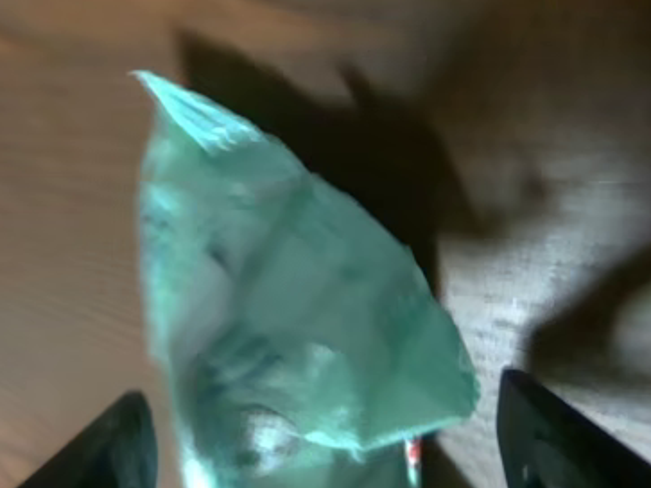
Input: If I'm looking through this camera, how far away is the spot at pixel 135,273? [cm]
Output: 15.5
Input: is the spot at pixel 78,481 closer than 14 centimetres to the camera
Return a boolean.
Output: true
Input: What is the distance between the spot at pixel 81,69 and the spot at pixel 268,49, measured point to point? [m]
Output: 0.055
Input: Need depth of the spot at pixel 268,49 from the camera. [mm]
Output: 99
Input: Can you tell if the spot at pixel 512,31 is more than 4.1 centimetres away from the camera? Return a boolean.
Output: true
